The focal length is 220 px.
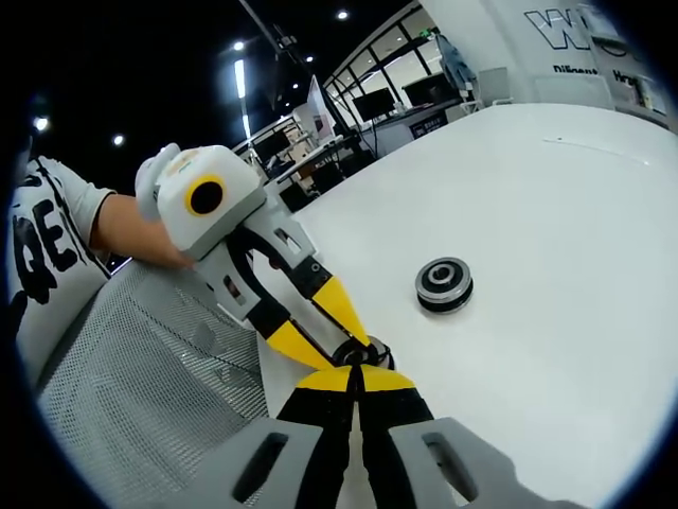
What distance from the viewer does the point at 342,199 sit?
0.471 metres

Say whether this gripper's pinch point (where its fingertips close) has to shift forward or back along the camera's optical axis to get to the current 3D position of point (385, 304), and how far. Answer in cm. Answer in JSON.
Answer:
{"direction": "forward", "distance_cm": 5.7}

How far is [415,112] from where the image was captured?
174.8 centimetres

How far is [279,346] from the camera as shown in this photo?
12.5 centimetres

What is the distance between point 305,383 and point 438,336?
93 millimetres

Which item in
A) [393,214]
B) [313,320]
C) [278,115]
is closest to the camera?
[313,320]

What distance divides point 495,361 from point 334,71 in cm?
530.0

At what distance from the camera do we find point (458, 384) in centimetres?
10.1

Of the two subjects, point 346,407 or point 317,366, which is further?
point 317,366

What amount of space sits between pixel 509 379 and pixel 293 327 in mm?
130

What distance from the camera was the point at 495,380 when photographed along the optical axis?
0.090 m

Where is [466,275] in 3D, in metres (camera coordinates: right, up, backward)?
(0.080, -0.010, -0.138)

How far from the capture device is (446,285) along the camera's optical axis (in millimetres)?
140

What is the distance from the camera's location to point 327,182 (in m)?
3.014

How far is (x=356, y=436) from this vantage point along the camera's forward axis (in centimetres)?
10.3

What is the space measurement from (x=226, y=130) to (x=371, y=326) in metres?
4.969

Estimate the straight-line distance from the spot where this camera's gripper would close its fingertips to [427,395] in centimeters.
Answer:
4.8

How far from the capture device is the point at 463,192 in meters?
0.257

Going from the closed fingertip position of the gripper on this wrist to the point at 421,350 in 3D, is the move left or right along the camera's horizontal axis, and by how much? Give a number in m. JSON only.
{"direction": "right", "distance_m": 0.043}

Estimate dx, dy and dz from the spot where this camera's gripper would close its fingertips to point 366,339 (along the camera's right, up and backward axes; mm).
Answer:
(6, 13, -6)

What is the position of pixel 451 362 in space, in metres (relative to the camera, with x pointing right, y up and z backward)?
(0.062, -0.061, -0.114)

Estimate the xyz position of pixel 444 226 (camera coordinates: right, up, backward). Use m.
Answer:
(0.102, 0.036, -0.223)

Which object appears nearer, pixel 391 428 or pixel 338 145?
pixel 391 428

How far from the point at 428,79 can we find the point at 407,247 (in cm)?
312.6

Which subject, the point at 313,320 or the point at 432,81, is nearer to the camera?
the point at 313,320

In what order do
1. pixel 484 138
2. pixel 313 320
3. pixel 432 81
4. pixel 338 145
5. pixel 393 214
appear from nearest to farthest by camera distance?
1. pixel 313 320
2. pixel 393 214
3. pixel 484 138
4. pixel 338 145
5. pixel 432 81

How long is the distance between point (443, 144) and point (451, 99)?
200.7 cm
